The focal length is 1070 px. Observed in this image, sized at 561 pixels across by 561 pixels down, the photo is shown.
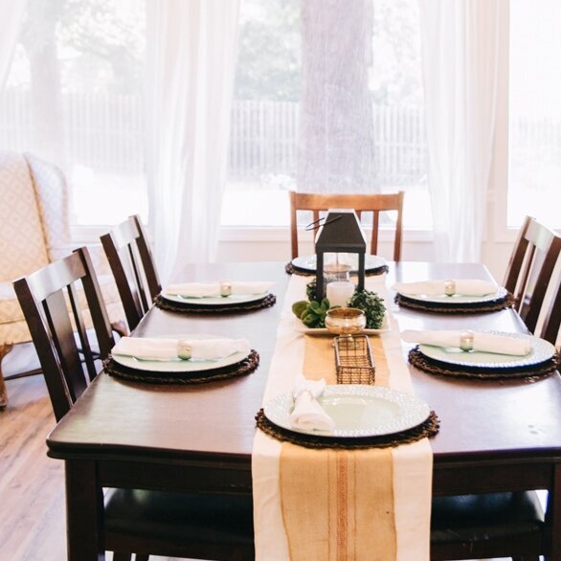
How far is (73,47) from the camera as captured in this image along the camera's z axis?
566 centimetres

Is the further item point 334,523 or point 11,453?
point 11,453

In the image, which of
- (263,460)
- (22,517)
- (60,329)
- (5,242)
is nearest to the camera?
(263,460)

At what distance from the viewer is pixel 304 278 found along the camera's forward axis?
3.69 meters

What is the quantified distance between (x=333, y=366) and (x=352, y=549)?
23.9 inches

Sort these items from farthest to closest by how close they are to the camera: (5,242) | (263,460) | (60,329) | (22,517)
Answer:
(5,242)
(22,517)
(60,329)
(263,460)

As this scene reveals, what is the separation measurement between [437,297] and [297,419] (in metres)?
1.33

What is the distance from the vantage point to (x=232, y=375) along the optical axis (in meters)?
2.49

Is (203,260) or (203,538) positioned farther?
(203,260)

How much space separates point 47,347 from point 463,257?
3.38m

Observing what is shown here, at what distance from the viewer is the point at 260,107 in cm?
565

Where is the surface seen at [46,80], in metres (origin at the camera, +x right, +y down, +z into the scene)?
(-1.23, -1.05, 5.68)

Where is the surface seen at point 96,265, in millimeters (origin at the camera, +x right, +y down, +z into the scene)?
(-877, -72, 5178)

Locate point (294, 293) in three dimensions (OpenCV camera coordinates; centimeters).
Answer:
(5, 4, 345)

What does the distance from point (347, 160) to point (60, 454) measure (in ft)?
12.4

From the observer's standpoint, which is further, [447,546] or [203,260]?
[203,260]

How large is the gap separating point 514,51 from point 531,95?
251 millimetres

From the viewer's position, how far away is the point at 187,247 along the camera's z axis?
18.4 ft

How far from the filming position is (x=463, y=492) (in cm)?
203

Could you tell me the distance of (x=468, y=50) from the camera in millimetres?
5367

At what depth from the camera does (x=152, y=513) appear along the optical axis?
92.7 inches

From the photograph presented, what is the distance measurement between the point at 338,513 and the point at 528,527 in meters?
0.48

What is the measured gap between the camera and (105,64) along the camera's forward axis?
5.66m
